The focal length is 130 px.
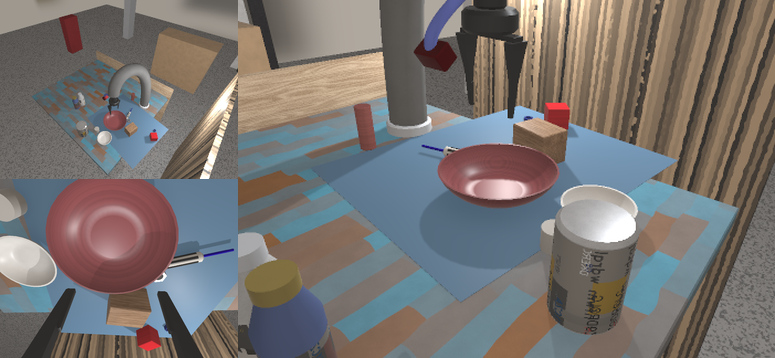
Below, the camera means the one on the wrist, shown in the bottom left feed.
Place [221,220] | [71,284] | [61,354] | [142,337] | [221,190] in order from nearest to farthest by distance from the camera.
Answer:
1. [221,190]
2. [221,220]
3. [71,284]
4. [142,337]
5. [61,354]

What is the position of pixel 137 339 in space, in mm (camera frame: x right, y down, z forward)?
(52, 198, 369)

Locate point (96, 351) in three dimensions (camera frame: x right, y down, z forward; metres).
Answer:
(-0.093, 0.343, 0.546)

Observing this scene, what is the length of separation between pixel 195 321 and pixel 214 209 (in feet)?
0.991

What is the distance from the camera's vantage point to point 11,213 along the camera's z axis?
16.7 cm

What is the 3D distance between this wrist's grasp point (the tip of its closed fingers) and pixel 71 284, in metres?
0.199

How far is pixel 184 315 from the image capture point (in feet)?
1.147

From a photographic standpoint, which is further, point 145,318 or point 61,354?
point 61,354

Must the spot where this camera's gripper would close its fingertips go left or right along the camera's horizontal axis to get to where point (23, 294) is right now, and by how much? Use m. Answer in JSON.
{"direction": "left", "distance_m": 0.215}

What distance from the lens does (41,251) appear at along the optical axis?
0.229 metres

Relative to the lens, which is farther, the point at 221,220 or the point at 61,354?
the point at 61,354

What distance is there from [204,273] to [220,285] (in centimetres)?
5.9

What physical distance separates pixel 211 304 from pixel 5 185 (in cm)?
44.8

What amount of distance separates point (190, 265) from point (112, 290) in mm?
154

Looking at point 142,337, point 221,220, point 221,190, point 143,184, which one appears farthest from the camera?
point 142,337

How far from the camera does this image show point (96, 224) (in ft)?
0.660

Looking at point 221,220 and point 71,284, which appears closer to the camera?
point 221,220

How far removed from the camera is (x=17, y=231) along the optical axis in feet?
0.695

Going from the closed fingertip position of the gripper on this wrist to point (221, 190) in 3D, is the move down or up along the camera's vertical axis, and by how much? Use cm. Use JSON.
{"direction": "up", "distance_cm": 12.3}

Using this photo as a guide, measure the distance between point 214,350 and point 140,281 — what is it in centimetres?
56.5

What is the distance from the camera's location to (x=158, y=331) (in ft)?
1.308

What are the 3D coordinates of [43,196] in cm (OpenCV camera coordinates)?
(-10.4, -9.8, 18.2)

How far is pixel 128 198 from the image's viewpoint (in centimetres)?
17.1

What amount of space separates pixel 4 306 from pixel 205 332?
2.488 feet

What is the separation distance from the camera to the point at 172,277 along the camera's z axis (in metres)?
0.270

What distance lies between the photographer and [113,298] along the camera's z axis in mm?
249

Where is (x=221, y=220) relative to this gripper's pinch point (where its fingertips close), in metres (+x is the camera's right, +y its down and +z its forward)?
(0.159, -0.091, 0.094)
